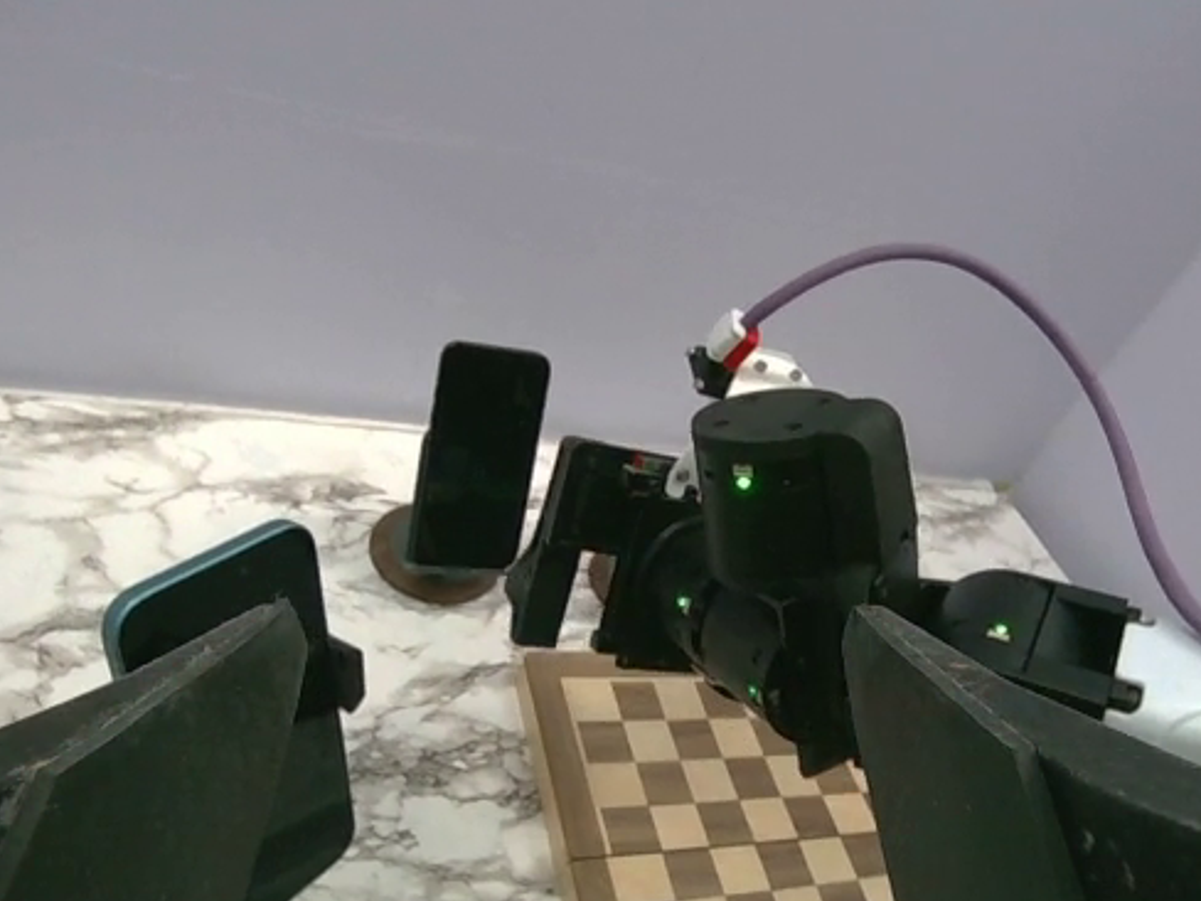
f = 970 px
Image-space vertical direction needed to move the stand @ (x=444, y=587) onto the phone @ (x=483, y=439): up or down? Up.
Versus the chessboard @ (x=722, y=882), is the stand @ (x=444, y=587) further right or further left in the image? Left.
Hey, can you tell me if the phone is wider than 0.04 m? True or false? True.
